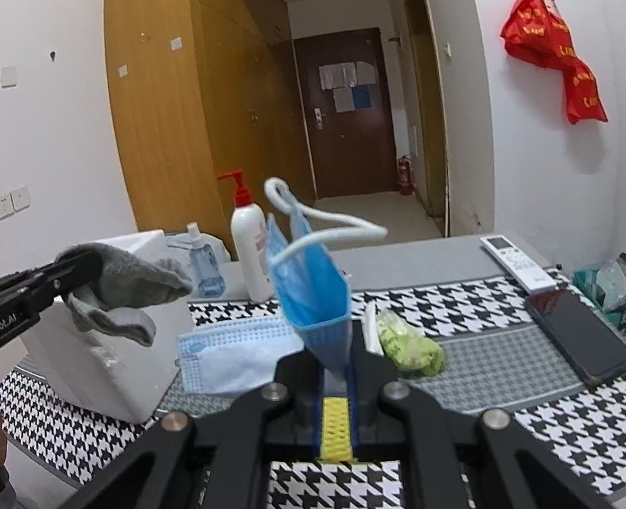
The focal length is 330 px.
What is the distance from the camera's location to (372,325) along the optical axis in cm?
32.8

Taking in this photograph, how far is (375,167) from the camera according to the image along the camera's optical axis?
3.83 metres

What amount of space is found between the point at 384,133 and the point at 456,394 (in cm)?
379.9

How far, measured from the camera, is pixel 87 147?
4.206 feet

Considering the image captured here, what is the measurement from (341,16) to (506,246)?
3878 mm

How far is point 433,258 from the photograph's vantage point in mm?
533

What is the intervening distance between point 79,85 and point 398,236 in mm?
2476

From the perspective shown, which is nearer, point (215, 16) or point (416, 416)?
point (416, 416)

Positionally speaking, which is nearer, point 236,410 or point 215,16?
point 236,410

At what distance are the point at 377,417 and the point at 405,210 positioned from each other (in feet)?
10.68

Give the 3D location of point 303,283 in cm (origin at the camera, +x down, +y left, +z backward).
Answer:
(0.8, 0.3, -9.2)

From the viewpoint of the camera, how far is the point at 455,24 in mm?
1201

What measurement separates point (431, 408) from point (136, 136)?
1.83 metres

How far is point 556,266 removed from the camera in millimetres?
1293

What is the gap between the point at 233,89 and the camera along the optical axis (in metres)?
1.72

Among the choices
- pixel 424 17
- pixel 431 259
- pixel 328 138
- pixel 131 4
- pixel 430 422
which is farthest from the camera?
pixel 328 138

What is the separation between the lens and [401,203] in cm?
344.0

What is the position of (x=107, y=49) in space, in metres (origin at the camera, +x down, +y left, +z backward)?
(-1.117, 1.171, -1.272)

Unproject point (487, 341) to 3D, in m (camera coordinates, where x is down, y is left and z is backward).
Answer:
(0.101, -0.196, -0.321)

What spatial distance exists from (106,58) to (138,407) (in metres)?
1.88

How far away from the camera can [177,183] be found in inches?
60.88

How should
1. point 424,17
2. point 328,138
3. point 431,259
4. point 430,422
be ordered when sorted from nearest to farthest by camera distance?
1. point 430,422
2. point 431,259
3. point 424,17
4. point 328,138
